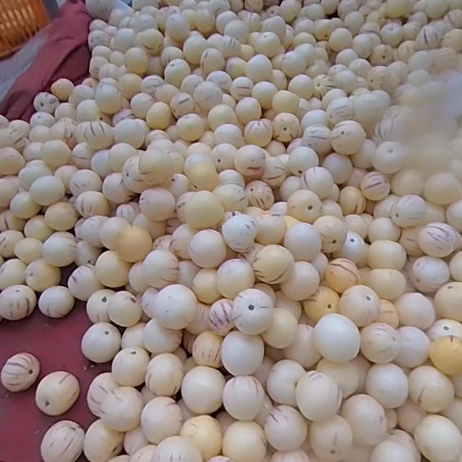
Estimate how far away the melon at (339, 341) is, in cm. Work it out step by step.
Opposite edges: (337, 313), (337, 362)
True size ≈ 5.7 cm
Size in pixels = 362 - 313 = 49 px
Focal length ≈ 380 px
Distance from the camera = focal length · true size / size in pixels = 380 · 5.7 / 49 = 44.2 cm
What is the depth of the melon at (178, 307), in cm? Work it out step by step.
Opposite edges: (175, 283), (175, 330)
True size ≈ 5.8 cm
Size in pixels = 330 - 283 = 47 px
Distance from the camera = focal length · true size / size in pixels = 380 · 5.8 / 47 = 46.9 cm
